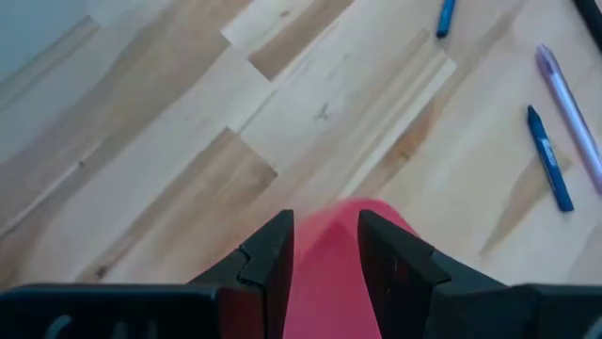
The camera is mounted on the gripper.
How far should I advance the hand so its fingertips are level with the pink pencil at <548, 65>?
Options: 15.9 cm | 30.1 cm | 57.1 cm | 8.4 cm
15.9 cm
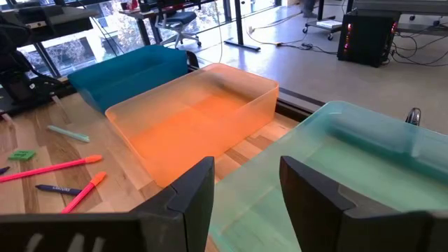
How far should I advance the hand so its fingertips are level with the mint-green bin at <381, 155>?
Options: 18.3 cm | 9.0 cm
18.3 cm
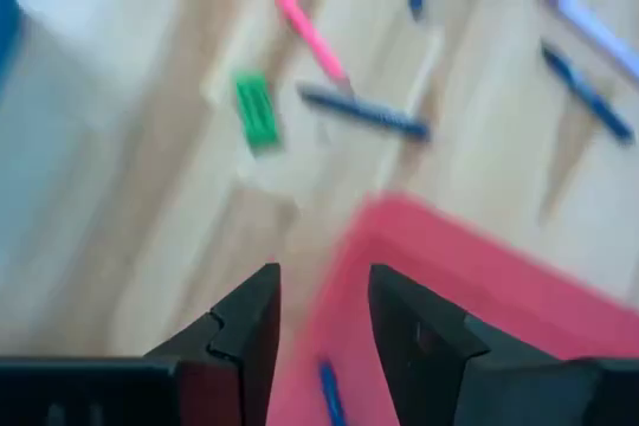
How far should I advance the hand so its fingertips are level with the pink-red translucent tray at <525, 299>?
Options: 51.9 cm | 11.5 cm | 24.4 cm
11.5 cm
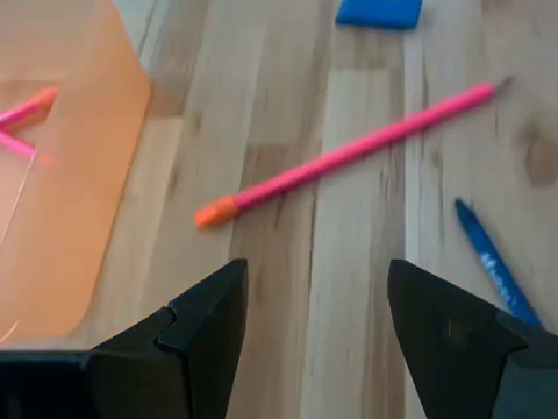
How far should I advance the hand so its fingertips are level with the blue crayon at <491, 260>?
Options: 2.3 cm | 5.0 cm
5.0 cm
